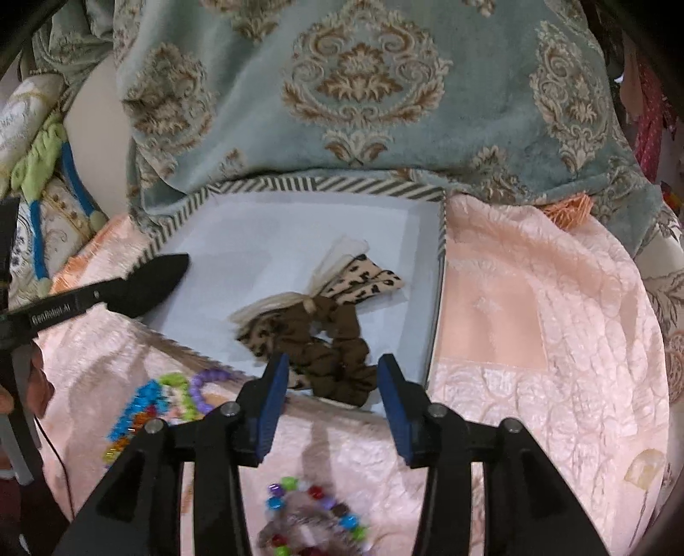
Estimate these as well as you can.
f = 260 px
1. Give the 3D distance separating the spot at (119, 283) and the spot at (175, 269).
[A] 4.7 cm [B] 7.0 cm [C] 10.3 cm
B
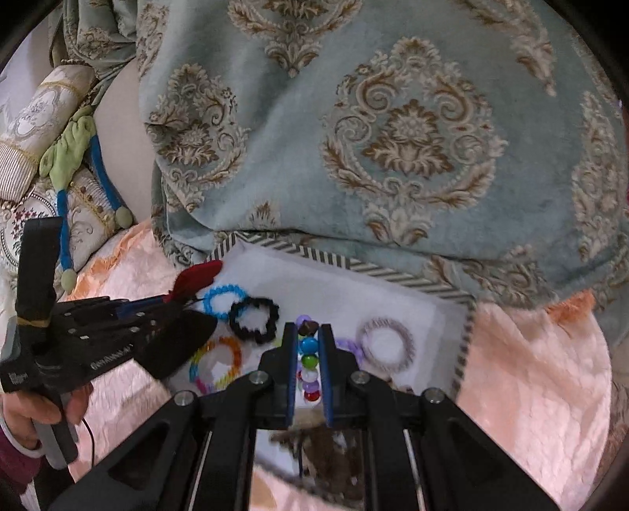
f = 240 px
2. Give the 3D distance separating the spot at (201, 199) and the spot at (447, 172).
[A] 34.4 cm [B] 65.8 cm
A
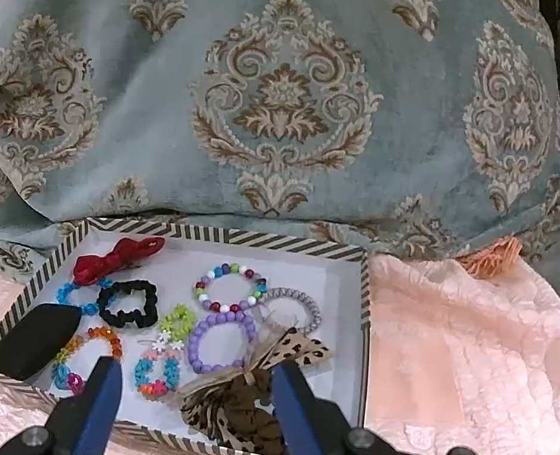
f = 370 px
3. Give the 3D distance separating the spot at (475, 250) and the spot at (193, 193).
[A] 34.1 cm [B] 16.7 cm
A
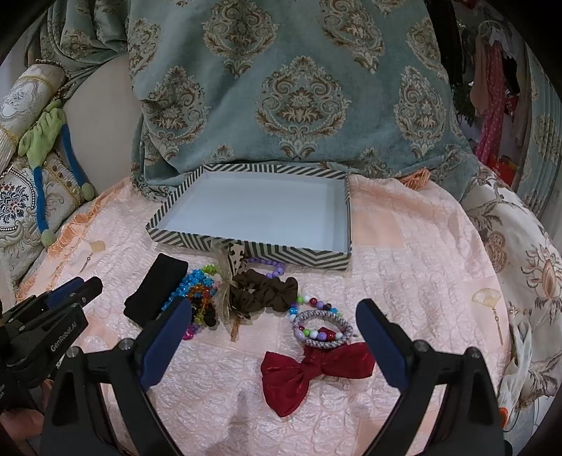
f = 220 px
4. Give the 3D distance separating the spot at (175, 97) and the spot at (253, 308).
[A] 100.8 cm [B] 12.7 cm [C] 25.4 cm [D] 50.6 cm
D
